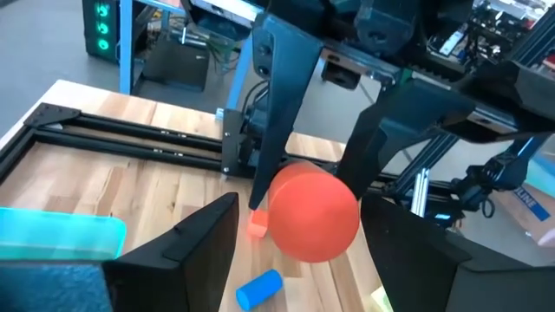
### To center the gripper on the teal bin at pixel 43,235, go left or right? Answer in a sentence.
With respect to the fingers, the teal bin at pixel 43,235 is located on the left.

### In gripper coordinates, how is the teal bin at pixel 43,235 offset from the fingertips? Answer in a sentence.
The hand-frame displacement from the fingertips to the teal bin at pixel 43,235 is 29.6 centimetres to the left, 14.7 centimetres down and 18.7 centimetres forward.

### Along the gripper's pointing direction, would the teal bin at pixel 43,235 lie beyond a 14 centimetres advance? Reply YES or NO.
YES

